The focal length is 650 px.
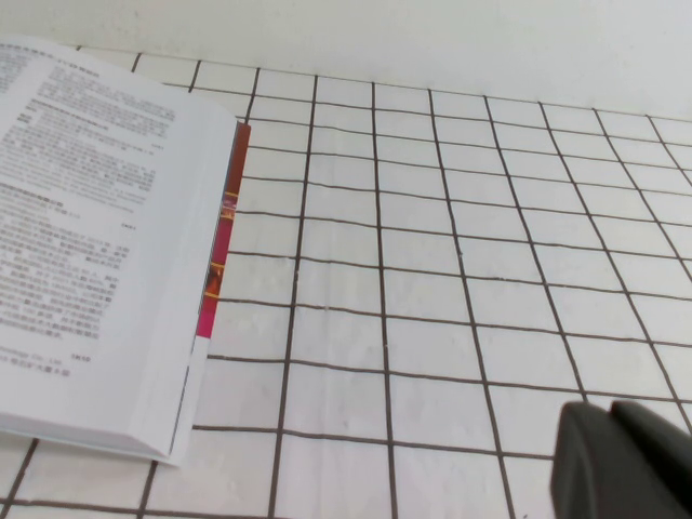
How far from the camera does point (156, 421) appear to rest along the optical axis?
0.885ft

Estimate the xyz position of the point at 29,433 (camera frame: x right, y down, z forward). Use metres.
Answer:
(-0.121, 0.062, 0.256)

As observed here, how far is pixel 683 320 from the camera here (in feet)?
1.221

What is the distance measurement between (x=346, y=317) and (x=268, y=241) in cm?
7.3

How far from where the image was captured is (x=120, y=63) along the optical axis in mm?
532

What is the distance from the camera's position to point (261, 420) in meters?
0.281

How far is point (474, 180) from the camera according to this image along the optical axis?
0.462m

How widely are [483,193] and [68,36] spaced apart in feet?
1.200

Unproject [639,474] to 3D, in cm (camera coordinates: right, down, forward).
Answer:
(4.0, 2.7, 9.0)

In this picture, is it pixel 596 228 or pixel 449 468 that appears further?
pixel 596 228

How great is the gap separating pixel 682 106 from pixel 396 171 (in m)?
0.293

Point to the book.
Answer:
(97,215)

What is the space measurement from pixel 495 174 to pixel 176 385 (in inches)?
11.27

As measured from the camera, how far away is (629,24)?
20.74 inches

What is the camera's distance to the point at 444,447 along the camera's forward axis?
0.932ft

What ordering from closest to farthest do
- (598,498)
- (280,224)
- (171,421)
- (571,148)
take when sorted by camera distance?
(598,498)
(171,421)
(280,224)
(571,148)

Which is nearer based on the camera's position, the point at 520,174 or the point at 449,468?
the point at 449,468

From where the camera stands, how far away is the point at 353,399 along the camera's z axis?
0.297 metres
